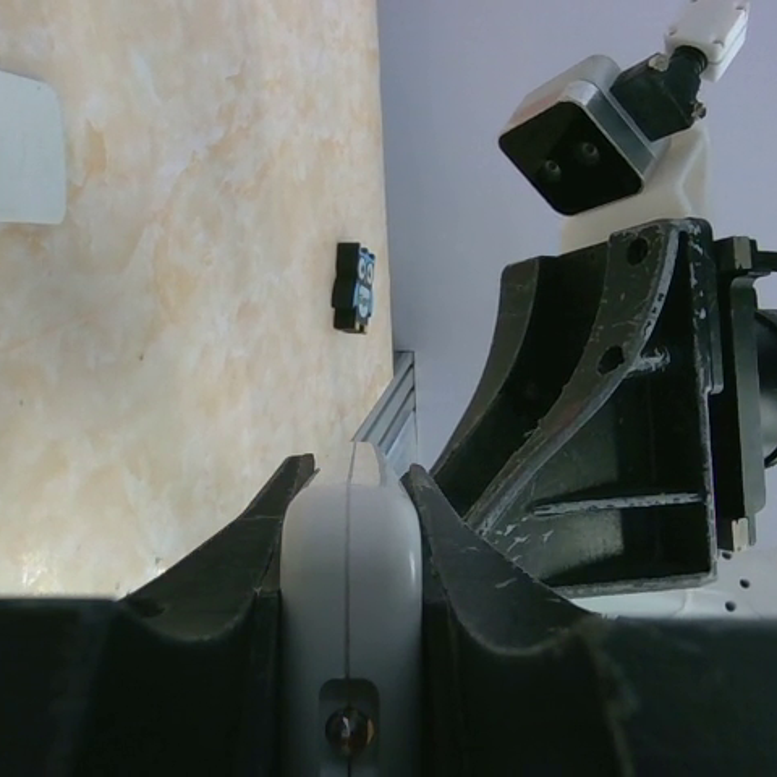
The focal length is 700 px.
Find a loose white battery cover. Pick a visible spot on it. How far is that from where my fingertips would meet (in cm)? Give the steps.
Where the fingertips would meet: at (353, 479), depth ≈ 14.9 cm
Loose white battery cover: at (21, 146), depth ≈ 24.4 cm
Ahead = object depth - fingertip depth = 24.4 - 14.9 = 9.5 cm
Right of the fingertips ≈ -11.6 cm
Down from the fingertips ≈ -10.4 cm
Distance = √(ahead² + right² + down²) = √(9.5² + (-11.6)² + (-10.4)²) = 18.2 cm
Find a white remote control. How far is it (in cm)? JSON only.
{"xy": [352, 559], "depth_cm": 7.9}
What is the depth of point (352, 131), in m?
0.579
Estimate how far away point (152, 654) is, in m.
0.044
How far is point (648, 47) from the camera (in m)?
0.621
